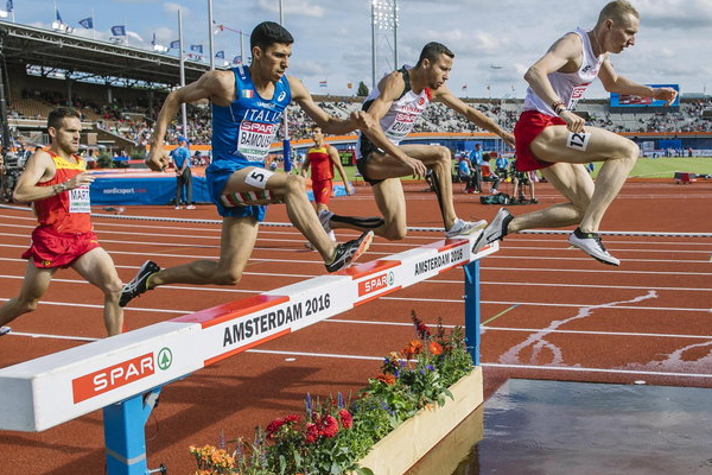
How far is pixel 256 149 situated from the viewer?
474 centimetres

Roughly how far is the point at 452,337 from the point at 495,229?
85 cm

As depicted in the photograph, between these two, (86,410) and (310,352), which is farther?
(310,352)

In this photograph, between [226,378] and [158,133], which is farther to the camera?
[226,378]

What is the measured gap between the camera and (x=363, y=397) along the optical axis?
15.4 feet

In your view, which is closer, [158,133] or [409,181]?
[158,133]

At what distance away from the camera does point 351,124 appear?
5.04 m

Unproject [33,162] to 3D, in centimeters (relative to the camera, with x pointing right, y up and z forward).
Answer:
(-230, 54, 572)

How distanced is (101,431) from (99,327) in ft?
11.6

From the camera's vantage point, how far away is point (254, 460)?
11.8 ft

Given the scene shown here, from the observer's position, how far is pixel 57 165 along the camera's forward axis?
234 inches

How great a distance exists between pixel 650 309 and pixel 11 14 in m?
47.0

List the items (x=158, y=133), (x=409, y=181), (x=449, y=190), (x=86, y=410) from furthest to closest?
(x=409, y=181) → (x=449, y=190) → (x=158, y=133) → (x=86, y=410)

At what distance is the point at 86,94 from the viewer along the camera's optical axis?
2466 inches

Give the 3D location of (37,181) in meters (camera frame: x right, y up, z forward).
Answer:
(-2.26, 0.40, 5.69)

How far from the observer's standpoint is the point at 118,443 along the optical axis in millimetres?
2754

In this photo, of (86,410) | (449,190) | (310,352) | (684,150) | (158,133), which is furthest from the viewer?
(684,150)

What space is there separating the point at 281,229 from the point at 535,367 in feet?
38.1

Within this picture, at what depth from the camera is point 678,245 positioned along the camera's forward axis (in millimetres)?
13721

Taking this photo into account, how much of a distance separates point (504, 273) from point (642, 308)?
9.59ft

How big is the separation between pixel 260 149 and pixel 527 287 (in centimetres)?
623

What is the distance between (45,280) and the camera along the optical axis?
19.4 ft

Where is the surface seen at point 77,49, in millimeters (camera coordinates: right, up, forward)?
(-17233, 11659, 49652)
